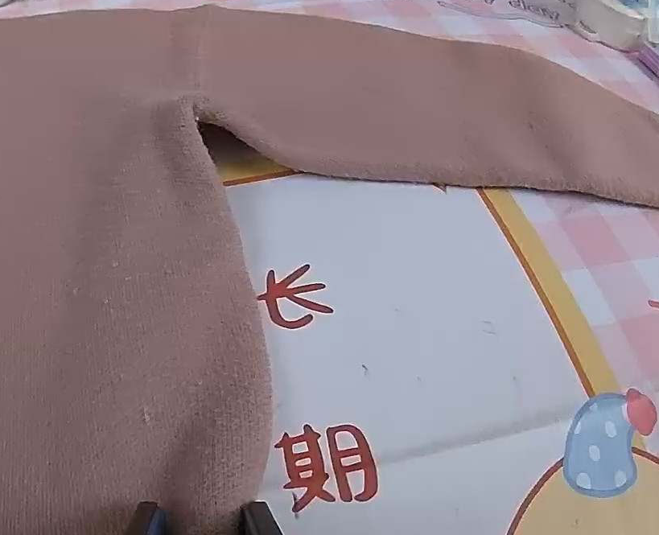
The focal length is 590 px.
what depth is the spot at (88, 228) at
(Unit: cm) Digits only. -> 20.1
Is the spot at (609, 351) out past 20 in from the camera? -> no
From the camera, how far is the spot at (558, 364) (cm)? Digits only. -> 20.2
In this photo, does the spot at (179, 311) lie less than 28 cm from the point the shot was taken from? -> yes
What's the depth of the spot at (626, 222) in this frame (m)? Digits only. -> 0.254
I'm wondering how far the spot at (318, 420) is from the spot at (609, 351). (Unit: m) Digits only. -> 0.114
